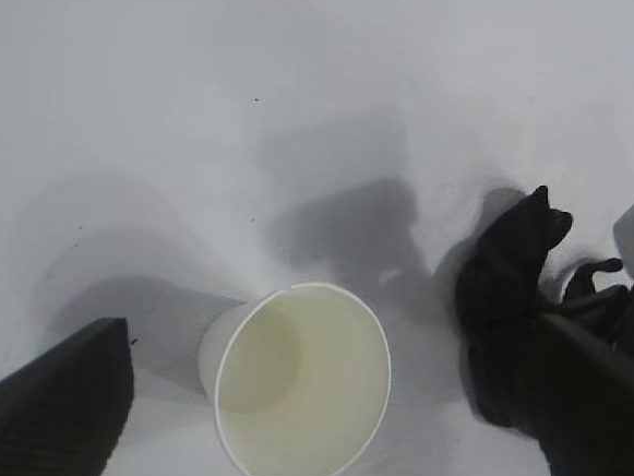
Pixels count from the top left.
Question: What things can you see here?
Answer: A pale cup, a crumpled black item, and dark gripper fingers at the edges, all over a pale surface.

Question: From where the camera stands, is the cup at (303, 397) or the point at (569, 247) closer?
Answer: The cup at (303, 397)

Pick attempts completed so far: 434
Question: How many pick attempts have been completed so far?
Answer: So far, 434 pick attempts have been completed.

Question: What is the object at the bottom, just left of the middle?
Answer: A pale cup

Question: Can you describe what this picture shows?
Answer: A view from above of a pale, empty-looking cup on a light surface, with a crumpled black item on the right and blurry dark gripper fingers at the lower corners.

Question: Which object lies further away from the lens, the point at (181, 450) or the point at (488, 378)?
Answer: The point at (488, 378)

